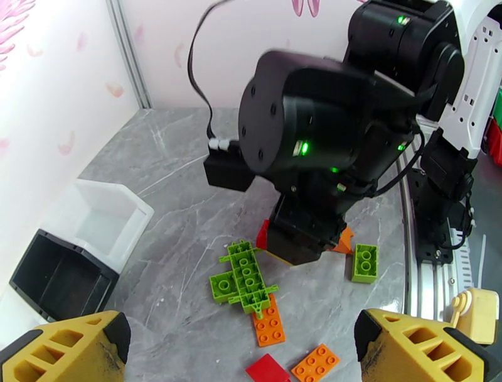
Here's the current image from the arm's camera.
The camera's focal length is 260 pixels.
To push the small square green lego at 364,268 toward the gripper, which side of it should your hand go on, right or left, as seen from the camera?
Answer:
right
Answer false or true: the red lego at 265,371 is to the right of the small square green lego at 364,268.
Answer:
false
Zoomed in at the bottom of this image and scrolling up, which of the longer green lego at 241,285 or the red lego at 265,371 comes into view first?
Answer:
the red lego
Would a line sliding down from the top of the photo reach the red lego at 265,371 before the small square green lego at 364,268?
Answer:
no
